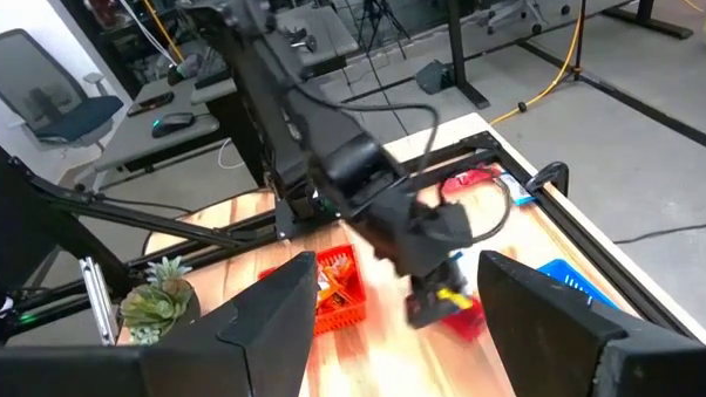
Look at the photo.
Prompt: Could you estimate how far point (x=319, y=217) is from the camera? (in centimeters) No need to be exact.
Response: Depth: 70cm.

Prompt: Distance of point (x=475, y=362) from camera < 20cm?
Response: No

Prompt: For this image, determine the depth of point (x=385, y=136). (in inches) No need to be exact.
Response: About 96in.

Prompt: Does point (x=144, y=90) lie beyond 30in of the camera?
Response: Yes

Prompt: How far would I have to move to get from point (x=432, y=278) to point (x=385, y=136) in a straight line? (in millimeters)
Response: It's about 2079mm.

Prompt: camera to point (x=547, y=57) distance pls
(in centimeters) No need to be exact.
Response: 267cm from the camera.

